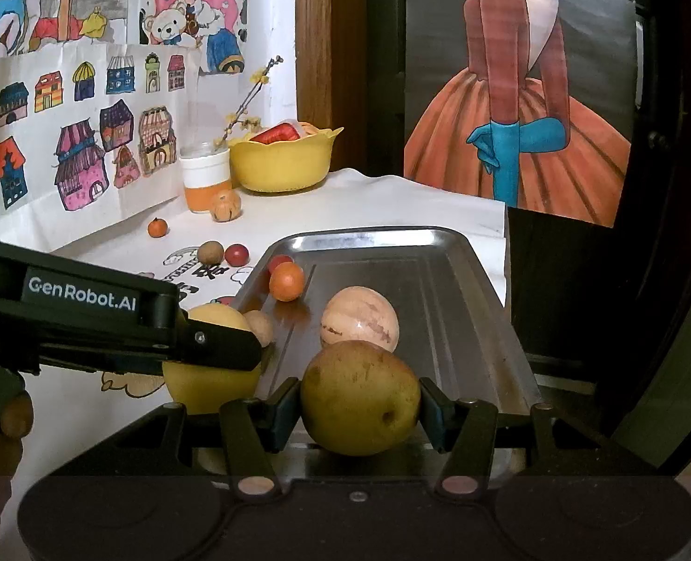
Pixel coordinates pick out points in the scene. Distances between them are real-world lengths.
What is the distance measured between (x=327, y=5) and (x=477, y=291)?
0.641 meters

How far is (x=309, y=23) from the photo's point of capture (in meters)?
0.561

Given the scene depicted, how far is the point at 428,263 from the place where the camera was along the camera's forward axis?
323mm

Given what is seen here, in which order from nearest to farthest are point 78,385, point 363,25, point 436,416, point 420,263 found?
point 436,416 < point 78,385 < point 420,263 < point 363,25

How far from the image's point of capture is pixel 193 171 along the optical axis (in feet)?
1.557

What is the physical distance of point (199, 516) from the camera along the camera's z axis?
0.043 meters

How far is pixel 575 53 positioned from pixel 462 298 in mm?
772

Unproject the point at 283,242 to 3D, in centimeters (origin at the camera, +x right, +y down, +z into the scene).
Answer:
(-6.6, -4.1, 37.0)

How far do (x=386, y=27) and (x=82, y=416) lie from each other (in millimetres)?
925

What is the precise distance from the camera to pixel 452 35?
2.130ft

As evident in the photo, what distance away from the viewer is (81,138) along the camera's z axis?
1.031 ft

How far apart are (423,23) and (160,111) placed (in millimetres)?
627

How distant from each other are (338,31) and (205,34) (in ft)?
0.909

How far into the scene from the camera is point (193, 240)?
0.418m

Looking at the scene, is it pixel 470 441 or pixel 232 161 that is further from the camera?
pixel 232 161

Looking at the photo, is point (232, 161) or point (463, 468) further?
point (232, 161)

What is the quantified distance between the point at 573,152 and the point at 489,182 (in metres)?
0.241

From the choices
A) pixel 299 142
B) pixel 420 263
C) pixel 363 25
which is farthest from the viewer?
pixel 363 25

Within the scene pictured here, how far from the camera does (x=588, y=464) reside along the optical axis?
5.0 centimetres

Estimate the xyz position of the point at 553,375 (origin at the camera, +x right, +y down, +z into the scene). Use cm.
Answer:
(68.1, 30.4, 96.2)

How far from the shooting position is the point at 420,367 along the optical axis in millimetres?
206

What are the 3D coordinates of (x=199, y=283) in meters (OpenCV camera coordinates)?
(-0.143, 0.002, 0.319)

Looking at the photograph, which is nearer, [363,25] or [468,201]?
[468,201]
